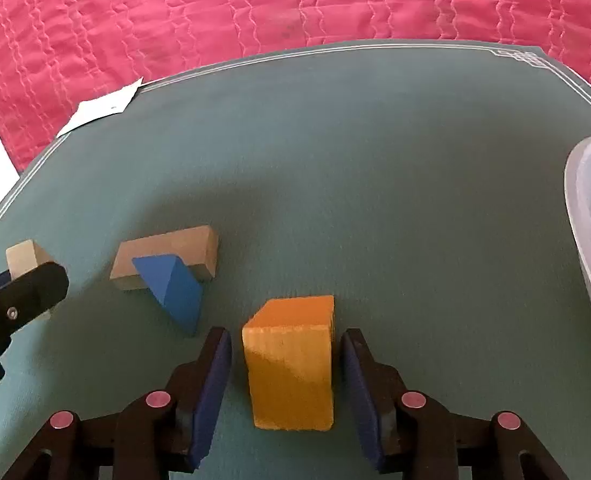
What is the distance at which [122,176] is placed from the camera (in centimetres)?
26.3

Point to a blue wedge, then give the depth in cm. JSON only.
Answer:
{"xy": [173, 288], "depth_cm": 13.1}

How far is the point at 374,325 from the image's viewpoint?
0.433ft

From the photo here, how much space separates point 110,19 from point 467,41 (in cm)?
56.8

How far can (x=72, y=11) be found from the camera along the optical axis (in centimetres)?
38.5

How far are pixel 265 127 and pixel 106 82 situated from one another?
0.436 metres

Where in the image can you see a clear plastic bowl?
(589, 219)

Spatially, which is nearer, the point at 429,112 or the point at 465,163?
the point at 465,163

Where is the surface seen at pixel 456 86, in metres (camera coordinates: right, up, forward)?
(0.157, 0.150, 0.271)

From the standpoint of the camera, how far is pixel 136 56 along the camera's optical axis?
454 mm

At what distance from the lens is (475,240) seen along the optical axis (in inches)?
5.93

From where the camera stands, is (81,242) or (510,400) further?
(81,242)

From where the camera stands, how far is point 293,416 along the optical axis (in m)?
0.105

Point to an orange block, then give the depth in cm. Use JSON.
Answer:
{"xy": [291, 358], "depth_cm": 10.5}

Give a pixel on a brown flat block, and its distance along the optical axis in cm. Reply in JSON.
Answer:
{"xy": [179, 244], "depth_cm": 16.5}

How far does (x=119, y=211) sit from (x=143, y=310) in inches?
4.12

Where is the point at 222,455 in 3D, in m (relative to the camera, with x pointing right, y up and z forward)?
(-0.027, -0.081, 0.104)

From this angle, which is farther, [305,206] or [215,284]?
[305,206]

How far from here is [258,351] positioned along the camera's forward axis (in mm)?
107

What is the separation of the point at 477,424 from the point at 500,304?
7.4 cm

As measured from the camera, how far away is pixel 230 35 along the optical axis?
42.7cm
